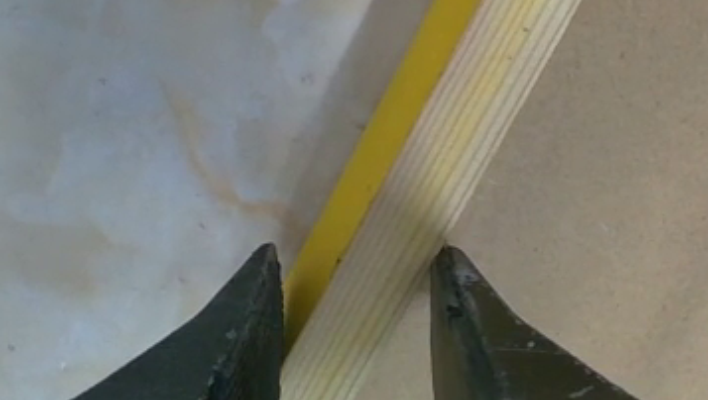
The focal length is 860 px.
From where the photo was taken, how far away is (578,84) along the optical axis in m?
0.15

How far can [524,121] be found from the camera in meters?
0.15

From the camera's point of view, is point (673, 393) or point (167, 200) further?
point (673, 393)

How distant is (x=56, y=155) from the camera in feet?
0.47

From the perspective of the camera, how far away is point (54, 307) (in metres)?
0.15

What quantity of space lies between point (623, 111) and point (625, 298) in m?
0.04

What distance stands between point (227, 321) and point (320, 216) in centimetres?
4.8

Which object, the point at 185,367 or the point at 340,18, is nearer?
the point at 185,367

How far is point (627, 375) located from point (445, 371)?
7.5cm

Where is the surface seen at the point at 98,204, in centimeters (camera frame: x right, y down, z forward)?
(-4.4, 0.1, 14.6)

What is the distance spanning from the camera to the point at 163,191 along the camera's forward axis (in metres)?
0.15

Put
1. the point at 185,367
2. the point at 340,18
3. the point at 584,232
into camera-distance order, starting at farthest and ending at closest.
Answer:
1. the point at 584,232
2. the point at 340,18
3. the point at 185,367

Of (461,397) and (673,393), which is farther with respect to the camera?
(673,393)

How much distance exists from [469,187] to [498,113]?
0.01 m

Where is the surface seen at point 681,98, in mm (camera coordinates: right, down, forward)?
(60, -19, 157)

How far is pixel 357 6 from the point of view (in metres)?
0.14

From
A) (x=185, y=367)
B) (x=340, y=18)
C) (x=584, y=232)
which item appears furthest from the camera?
(x=584, y=232)

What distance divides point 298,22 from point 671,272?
9.0 centimetres

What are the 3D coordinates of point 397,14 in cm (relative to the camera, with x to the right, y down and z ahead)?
(0.7, -3.1, 14.2)

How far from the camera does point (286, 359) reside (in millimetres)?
158

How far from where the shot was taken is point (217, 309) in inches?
4.44

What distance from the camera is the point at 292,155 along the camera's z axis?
0.488ft

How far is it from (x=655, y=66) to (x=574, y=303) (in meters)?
0.05
